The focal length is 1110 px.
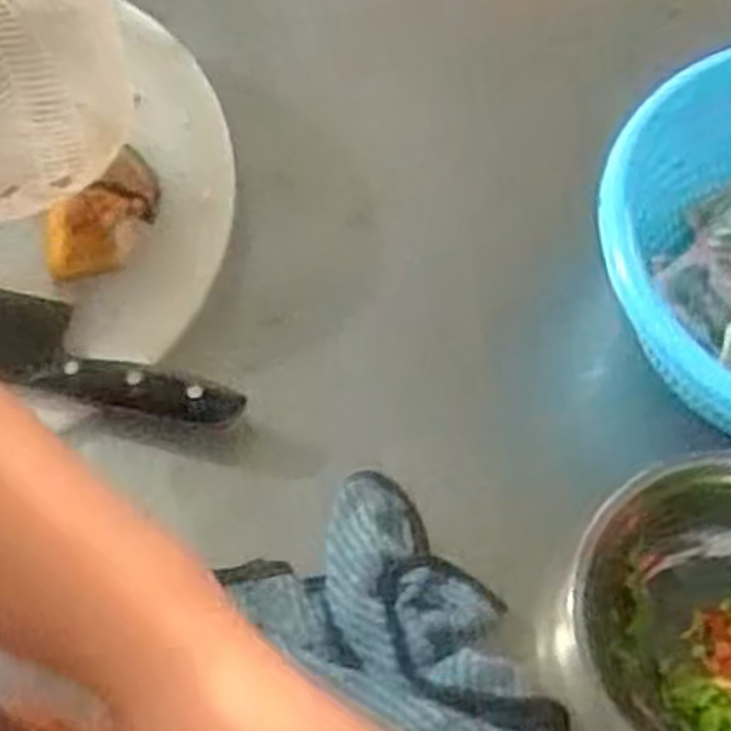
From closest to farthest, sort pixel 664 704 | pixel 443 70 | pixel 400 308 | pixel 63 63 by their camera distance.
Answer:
pixel 664 704 → pixel 63 63 → pixel 400 308 → pixel 443 70

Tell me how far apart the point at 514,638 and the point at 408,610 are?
0.066 meters

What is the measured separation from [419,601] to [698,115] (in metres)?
0.336

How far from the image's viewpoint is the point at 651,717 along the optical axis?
593 mm

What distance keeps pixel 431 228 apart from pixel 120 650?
0.508m

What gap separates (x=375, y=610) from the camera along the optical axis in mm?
592

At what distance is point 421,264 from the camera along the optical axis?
76.0cm

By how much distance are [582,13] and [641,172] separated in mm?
191

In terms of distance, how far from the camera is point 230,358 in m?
0.684

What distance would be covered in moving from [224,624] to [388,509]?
0.330m

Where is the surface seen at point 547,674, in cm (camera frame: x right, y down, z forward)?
(9.8, 16.7, 60.0)

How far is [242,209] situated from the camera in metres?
0.755

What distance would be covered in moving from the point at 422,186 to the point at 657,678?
36.2 centimetres

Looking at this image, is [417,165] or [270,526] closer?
[270,526]

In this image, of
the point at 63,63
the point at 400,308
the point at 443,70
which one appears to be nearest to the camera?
the point at 63,63

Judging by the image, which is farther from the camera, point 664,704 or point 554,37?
point 554,37

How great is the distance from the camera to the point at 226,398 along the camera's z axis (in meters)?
0.626

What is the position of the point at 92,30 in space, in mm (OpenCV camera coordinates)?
(-174, -212, 701)

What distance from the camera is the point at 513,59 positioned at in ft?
2.659

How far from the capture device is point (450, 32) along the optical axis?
2.704ft

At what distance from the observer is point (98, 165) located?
67.7 centimetres

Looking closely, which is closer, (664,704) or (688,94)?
(664,704)

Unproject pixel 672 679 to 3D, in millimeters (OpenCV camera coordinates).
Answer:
(166, 172, 611)
